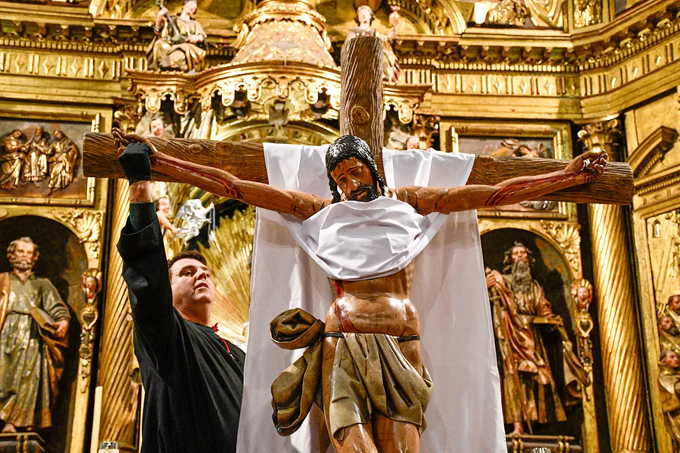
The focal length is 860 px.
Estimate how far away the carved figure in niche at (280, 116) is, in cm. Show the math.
Edges: (278, 100), (278, 128)
Physical size ~ 25.3 cm
Apparent size = 128 - 100 = 28 px
Distance = focal length * physical size / apparent size = 860 * 25.3 / 28 = 777.1 cm
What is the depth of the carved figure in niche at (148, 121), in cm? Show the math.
Edges: (134, 131), (174, 133)
Physical size ~ 36.1 cm
Apparent size = sqrt((174 - 134)**2 + (133 - 131)**2) = 40 px
Distance = focal length * physical size / apparent size = 860 * 36.1 / 40 = 776.1 cm
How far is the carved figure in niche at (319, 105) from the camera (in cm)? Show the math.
Edges: (328, 95), (314, 117)
Physical size ~ 22.7 cm
Apparent size = sqrt((328 - 314)**2 + (117 - 95)**2) = 26 px
Distance = focal length * physical size / apparent size = 860 * 22.7 / 26 = 750.8 cm
